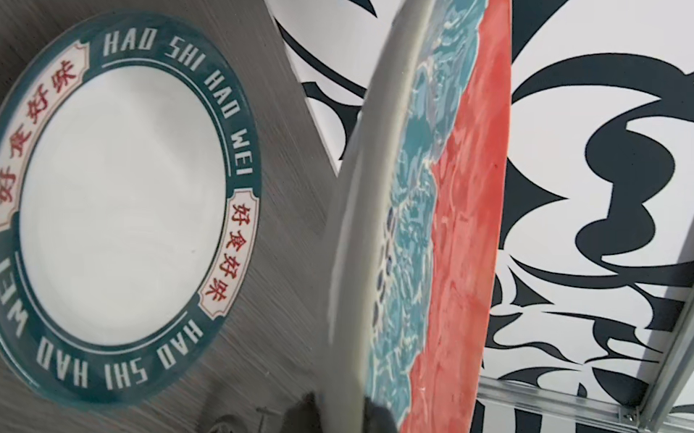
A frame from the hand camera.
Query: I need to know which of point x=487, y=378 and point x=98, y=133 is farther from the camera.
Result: point x=487, y=378
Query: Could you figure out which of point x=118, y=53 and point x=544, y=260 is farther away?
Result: point x=544, y=260
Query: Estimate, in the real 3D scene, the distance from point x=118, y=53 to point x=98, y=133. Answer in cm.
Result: 4.0 centimeters
